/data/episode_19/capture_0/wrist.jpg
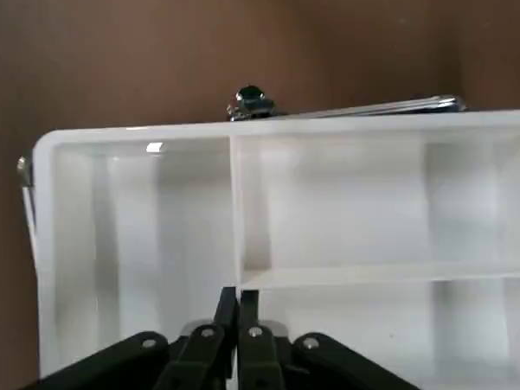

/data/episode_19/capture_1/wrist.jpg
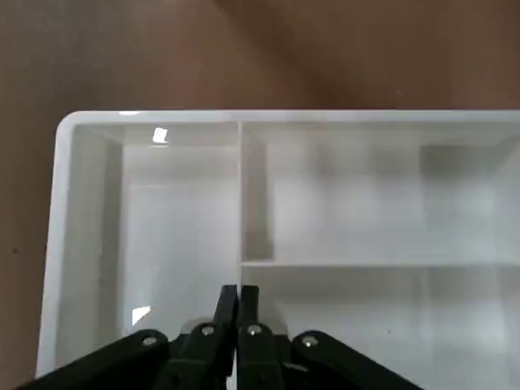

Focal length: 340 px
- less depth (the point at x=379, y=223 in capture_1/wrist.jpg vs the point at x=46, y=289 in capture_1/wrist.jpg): point at x=46, y=289 in capture_1/wrist.jpg
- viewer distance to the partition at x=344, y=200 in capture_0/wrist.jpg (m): 0.205
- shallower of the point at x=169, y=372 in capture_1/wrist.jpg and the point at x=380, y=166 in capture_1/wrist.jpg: point at x=169, y=372 in capture_1/wrist.jpg
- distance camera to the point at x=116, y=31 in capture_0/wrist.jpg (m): 0.281
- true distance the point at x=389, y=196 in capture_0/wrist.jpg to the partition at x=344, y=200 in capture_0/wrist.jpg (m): 0.028
